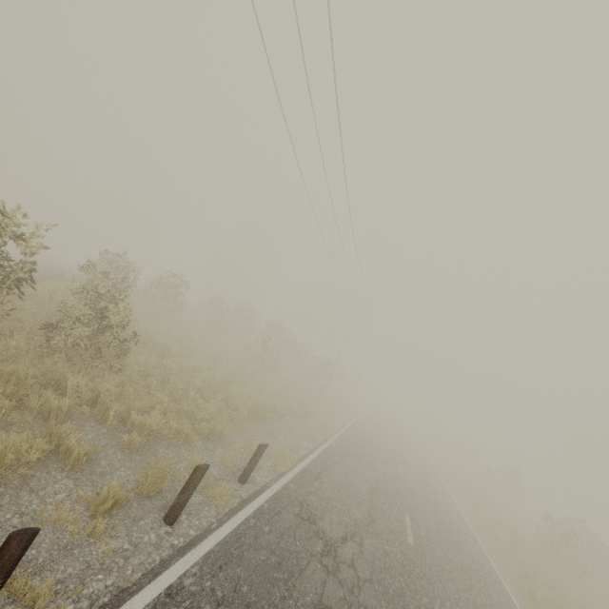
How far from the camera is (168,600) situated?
3584mm

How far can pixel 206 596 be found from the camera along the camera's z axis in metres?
3.88

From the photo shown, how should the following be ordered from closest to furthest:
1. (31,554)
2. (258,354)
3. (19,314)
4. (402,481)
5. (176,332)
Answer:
(31,554) → (19,314) → (402,481) → (176,332) → (258,354)

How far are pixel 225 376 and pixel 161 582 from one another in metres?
10.4

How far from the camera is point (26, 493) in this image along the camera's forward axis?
13.1 feet

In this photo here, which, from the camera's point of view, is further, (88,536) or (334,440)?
(334,440)

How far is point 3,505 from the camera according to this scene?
145 inches

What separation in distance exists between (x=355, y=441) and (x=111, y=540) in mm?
14756

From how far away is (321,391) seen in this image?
27859mm

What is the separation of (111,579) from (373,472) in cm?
1156

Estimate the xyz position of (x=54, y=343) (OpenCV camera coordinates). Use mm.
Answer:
(-5835, 923, 7113)

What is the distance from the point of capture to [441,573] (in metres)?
7.95

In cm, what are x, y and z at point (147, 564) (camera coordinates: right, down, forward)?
(-206, 341, 399)

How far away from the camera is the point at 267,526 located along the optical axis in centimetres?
584

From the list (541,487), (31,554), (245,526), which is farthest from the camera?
(541,487)

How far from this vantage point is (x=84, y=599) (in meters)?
3.25

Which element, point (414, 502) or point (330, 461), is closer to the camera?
point (330, 461)

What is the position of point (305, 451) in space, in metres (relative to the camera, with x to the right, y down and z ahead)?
(0.05, 5.52, 11.44)

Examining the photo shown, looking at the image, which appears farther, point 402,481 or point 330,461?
point 402,481

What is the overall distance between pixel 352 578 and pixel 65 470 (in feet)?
17.6
